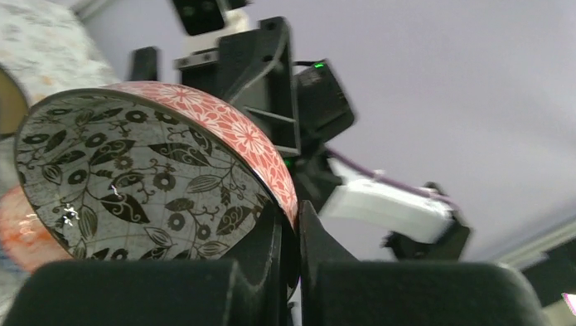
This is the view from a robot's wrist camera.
pixel (225, 72) depth estimate: 0.259 m
pixel (570, 113) to pixel (263, 176) straight line: 0.921 m
depth excess of pixel (367, 225) over pixel (406, 20): 0.122 m
pixel (263, 176) camera distance: 0.116 m
pixel (570, 113) depth: 0.769 m
pixel (378, 111) z-depth: 0.821 m
